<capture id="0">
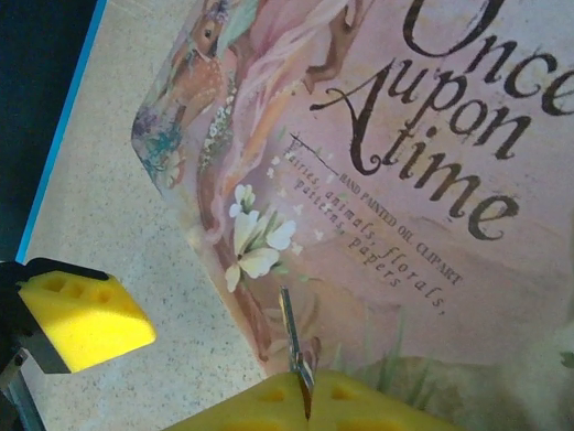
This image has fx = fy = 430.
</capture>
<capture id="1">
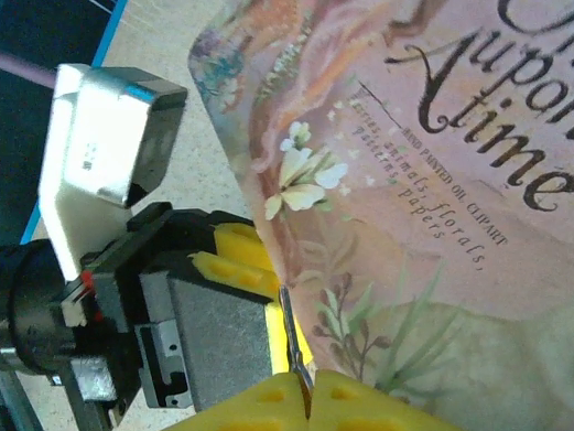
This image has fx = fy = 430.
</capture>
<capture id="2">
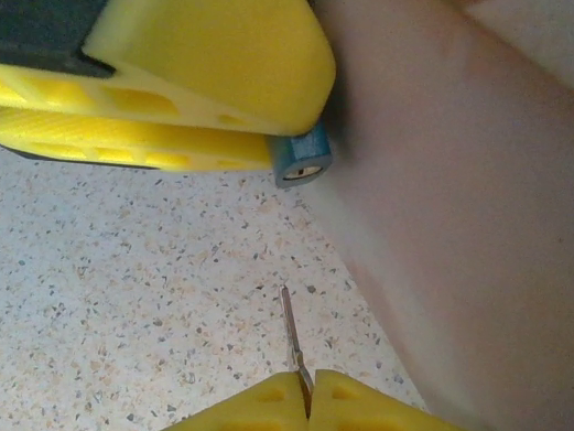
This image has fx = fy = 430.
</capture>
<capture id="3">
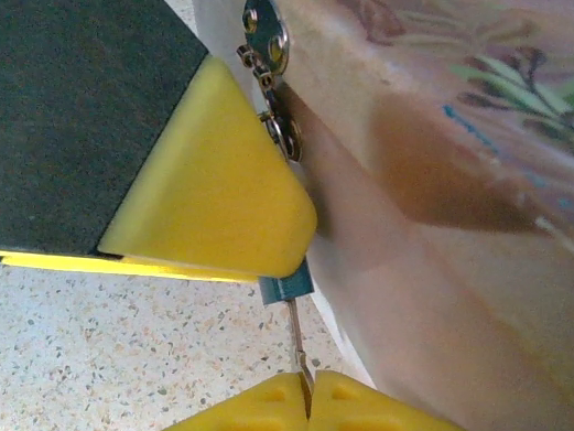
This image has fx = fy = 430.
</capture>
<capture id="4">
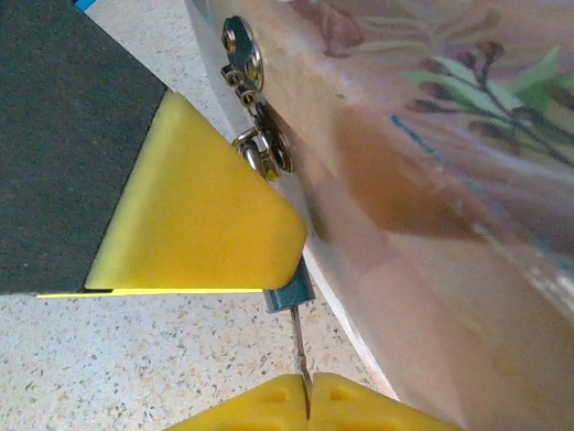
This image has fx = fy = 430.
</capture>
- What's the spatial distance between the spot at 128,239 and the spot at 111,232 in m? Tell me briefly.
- Roughly 0.003m.
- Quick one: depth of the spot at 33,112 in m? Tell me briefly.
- That's 0.070m.
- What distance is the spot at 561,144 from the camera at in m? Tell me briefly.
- Its depth is about 0.045m.
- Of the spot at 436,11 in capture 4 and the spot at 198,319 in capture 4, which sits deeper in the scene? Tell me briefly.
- The spot at 198,319 in capture 4 is further.
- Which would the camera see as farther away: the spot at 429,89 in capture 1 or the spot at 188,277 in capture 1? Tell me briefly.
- The spot at 188,277 in capture 1.
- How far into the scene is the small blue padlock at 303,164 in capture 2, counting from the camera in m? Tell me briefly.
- Roughly 0.082m from the viewpoint.
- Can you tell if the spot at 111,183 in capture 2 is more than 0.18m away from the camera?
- Yes.
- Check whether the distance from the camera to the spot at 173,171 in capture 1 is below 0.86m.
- Yes.
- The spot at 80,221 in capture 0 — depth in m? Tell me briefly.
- 0.491m.
